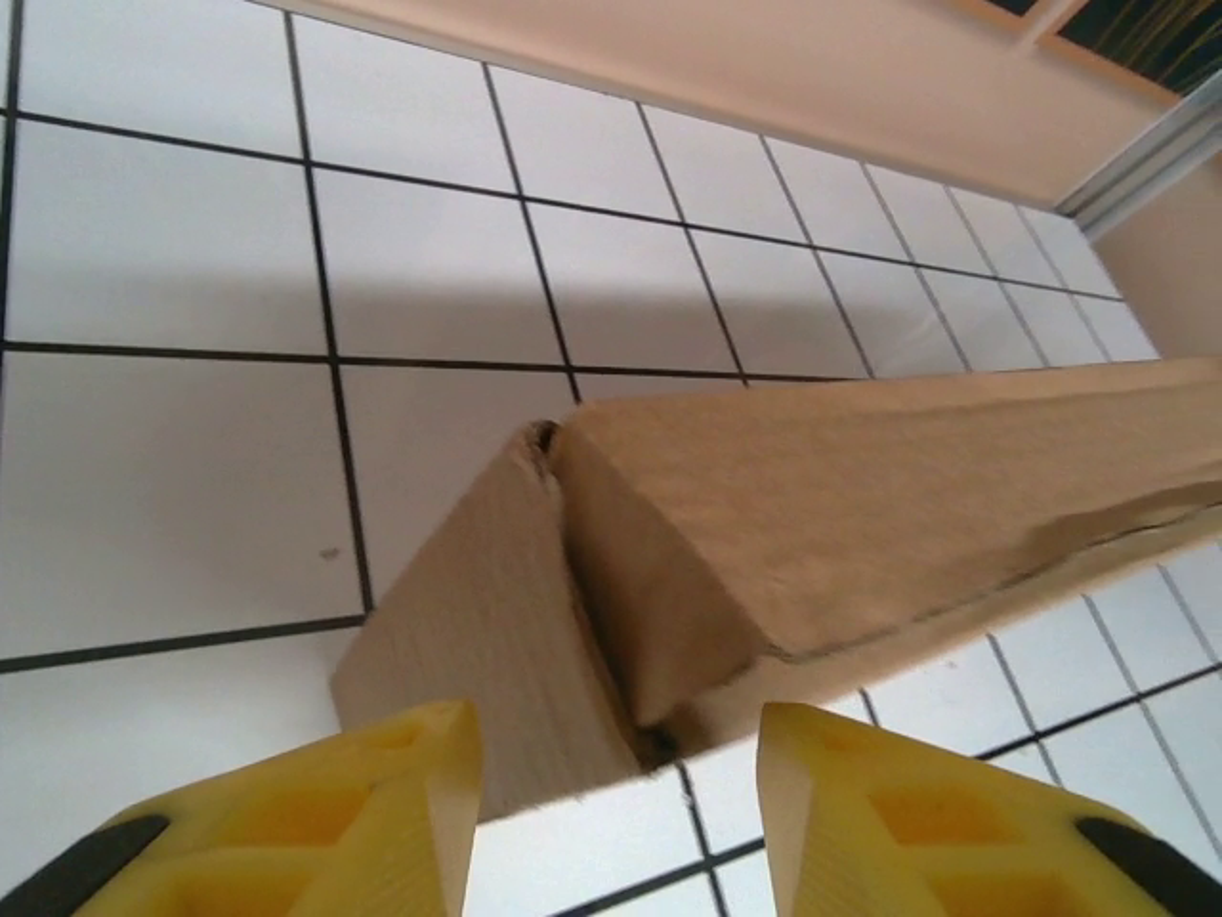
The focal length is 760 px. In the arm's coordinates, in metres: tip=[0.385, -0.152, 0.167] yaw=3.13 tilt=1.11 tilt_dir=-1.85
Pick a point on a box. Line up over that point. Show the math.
Box: at (676, 562)
Going straight down, the gripper lands at: (358, 858)
Error right in the picture ≈ 0.004 m
Error up in the picture ≈ 0.020 m
Picture right, in the arm's axes = (cos(yaw), sin(yaw)) = (cos(3.13), sin(3.13)) = (-1.000, 0.012)
Picture up, in the arm's axes = (-sin(yaw), cos(yaw)) = (-0.012, -1.000)
Move = error right × picture right + error up × picture up = 0.004 × (-1.000, 0.012) + 0.020 × (-0.012, -1.000) = (-0.004, -0.020) m
Goal = tip + move = (0.385, -0.152) + (-0.004, -0.020) = (0.381, -0.172) m
Distance to move = √((-0.004)² + (-0.020)²) = 0.02040 m
Lined up before moving (within 0.02 m)? 0.02040 ≥ 0.02, so no
